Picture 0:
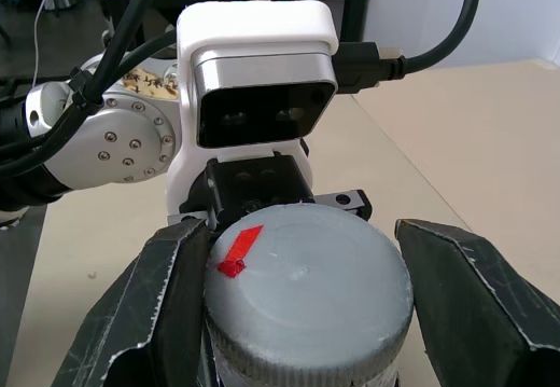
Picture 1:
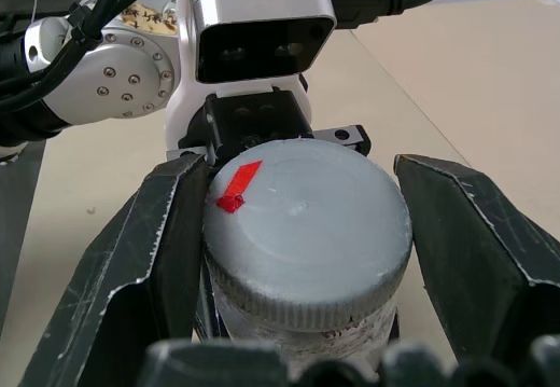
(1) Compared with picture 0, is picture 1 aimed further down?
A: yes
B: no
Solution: A
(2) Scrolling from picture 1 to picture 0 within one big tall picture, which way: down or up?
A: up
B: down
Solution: A
